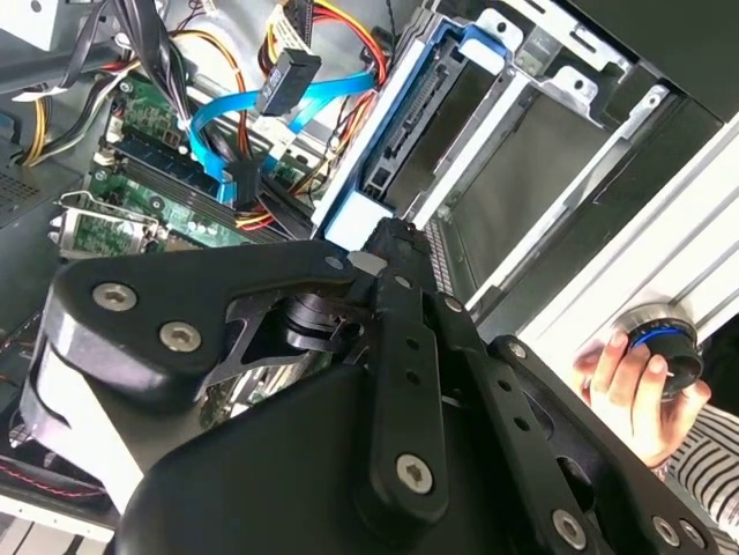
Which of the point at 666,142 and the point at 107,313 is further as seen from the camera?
the point at 666,142

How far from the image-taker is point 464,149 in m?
0.184

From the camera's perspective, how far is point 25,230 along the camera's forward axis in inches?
11.86

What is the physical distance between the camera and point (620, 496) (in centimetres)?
8.3

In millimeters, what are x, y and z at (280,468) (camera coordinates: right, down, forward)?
(-12, 26, 62)

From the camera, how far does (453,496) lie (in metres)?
0.071

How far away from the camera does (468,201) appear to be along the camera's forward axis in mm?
331

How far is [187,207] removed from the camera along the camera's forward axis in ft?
1.125

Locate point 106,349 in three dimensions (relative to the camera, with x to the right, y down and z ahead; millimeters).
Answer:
(-37, 11, 65)

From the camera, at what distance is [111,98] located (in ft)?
1.006

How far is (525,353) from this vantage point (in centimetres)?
11.6

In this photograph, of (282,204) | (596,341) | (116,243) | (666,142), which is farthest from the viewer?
(596,341)

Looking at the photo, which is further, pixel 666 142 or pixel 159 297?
pixel 666 142

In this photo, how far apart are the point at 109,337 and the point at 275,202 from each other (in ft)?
0.702

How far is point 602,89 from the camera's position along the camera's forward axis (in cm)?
16.3

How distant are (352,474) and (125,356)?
0.037 m

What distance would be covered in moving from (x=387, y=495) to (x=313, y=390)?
0.025 metres

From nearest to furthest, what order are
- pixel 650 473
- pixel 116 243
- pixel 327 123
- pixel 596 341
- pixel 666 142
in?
1. pixel 650 473
2. pixel 666 142
3. pixel 327 123
4. pixel 116 243
5. pixel 596 341

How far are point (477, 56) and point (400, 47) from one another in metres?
0.092

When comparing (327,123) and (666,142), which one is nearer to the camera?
(666,142)

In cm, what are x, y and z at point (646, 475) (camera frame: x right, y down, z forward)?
(5.4, 3.9, 8.8)

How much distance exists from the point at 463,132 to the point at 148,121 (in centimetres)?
23.8

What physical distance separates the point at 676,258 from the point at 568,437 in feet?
1.176
